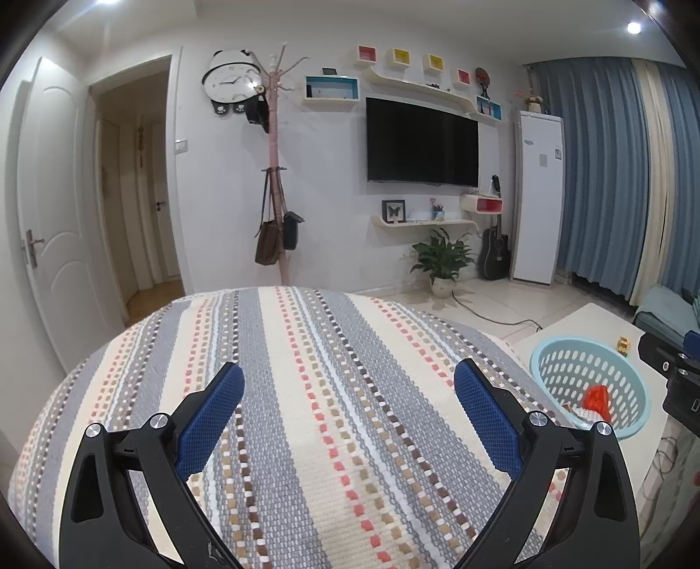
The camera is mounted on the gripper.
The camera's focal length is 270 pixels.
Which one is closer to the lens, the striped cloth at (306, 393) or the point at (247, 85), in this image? The striped cloth at (306, 393).
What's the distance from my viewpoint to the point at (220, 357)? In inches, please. Around 10.9 in.
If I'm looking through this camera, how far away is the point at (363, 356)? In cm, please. Around 28.7 cm.
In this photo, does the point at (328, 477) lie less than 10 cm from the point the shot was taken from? No.
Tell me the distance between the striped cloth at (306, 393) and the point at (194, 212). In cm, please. Around 171.8 cm.
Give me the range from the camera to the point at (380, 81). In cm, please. Around 151.3 cm.
